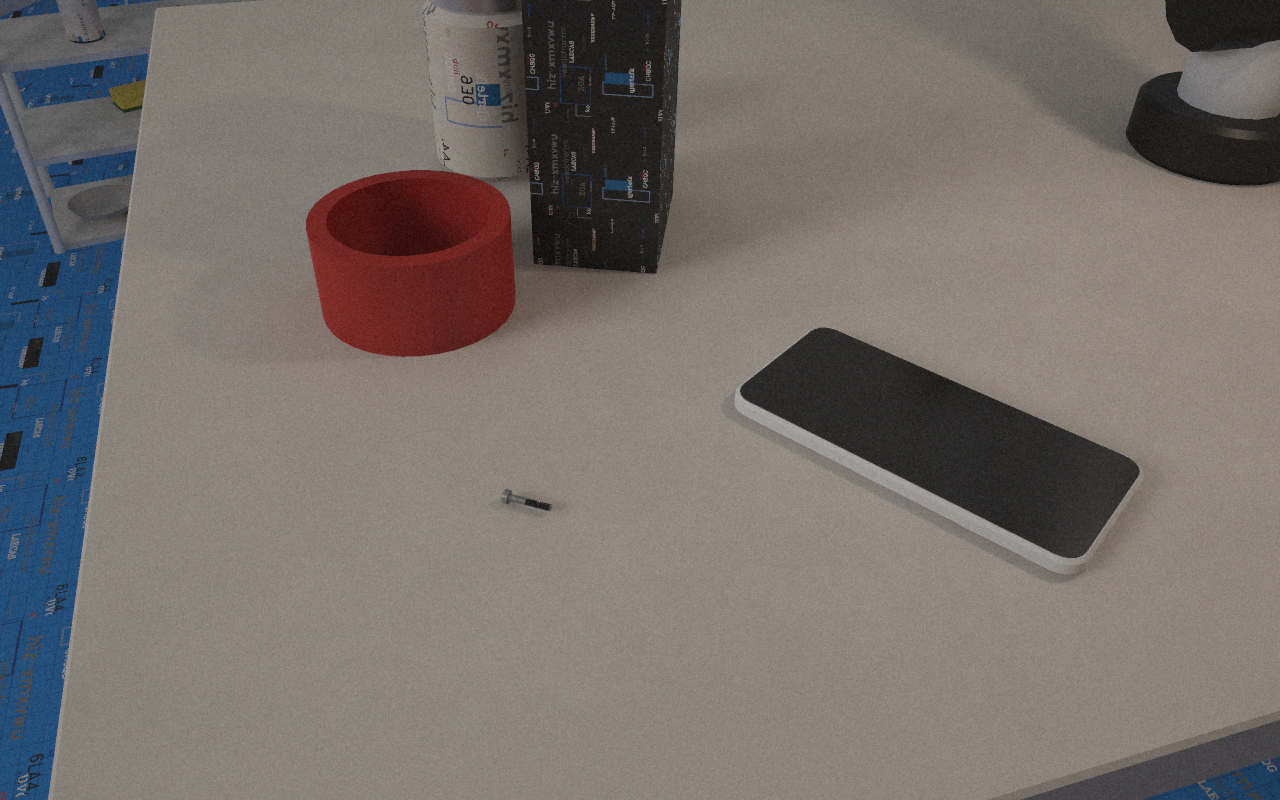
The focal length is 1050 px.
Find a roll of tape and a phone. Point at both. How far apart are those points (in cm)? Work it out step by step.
Roll of tape: at (414, 286), depth ≈ 46.1 cm
Phone: at (946, 447), depth ≈ 42.8 cm
Difference in the image plane ≈ 23.5 cm
Depth difference = 46.1 - 42.8 = 3.3 cm
Total distance = sqrt(difference in the image plane^2 + depth difference^2) = sqrt(23.5^2 + 3.3^2) = 23.7 cm
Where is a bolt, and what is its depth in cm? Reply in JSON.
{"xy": [523, 500], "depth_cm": 40.4}
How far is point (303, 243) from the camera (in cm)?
56.2
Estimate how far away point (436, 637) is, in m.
0.357
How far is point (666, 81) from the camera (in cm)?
49.8
